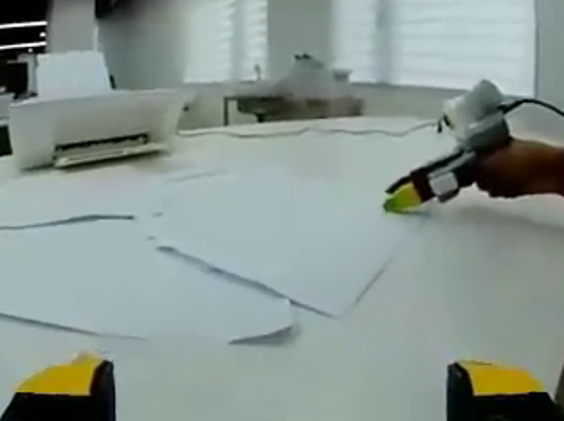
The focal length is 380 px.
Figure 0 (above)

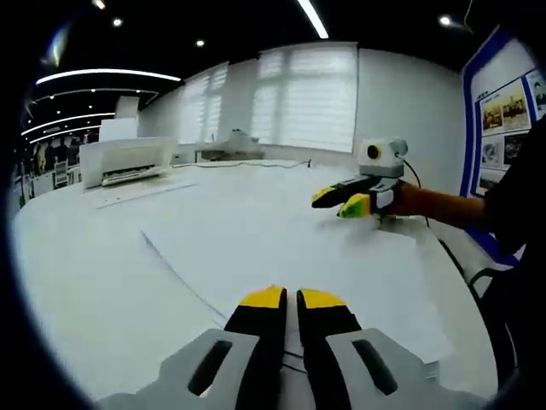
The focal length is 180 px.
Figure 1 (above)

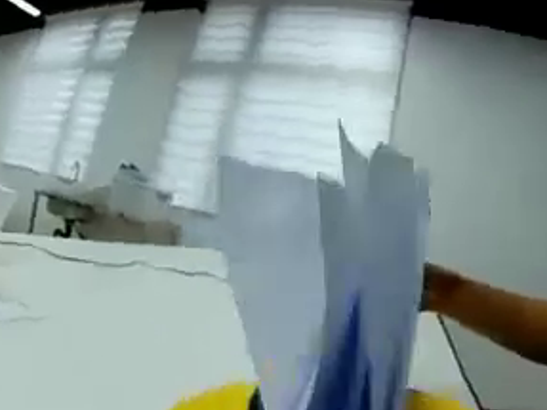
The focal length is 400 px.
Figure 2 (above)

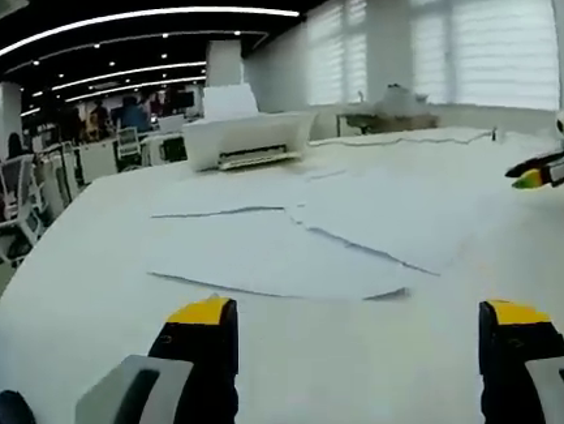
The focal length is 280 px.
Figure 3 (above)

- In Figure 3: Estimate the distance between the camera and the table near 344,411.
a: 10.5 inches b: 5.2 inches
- b
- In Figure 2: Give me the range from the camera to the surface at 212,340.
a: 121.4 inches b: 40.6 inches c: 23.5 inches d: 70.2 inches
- c
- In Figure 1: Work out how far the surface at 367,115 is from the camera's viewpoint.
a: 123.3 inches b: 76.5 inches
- b
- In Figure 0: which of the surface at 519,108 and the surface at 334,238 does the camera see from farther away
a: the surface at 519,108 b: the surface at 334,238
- a
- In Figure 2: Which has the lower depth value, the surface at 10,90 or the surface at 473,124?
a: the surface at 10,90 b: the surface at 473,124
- b
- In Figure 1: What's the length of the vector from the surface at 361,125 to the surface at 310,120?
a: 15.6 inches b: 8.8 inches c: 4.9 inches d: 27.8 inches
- d
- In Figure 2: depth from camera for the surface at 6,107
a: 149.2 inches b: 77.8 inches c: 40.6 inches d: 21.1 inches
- a
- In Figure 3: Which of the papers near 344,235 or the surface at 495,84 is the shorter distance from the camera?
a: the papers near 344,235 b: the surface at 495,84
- a
